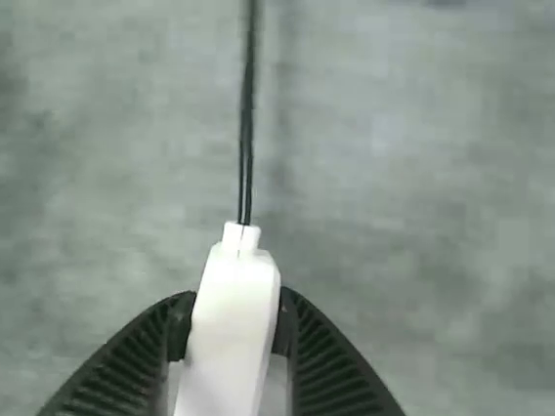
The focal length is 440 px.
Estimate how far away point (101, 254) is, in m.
0.14
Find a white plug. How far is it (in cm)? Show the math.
Pixel: (234, 308)
Endpoints: (192, 329), (271, 344)
Size in the image = sqrt((271 - 192)^2 + (344 - 329)^2) = 80 px
Physical size ≈ 2.1 cm
Distance = focal length * physical size / size in the image = 440 * 2.1 / 80 = 11.6 cm
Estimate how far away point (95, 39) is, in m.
0.13
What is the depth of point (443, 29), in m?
0.13
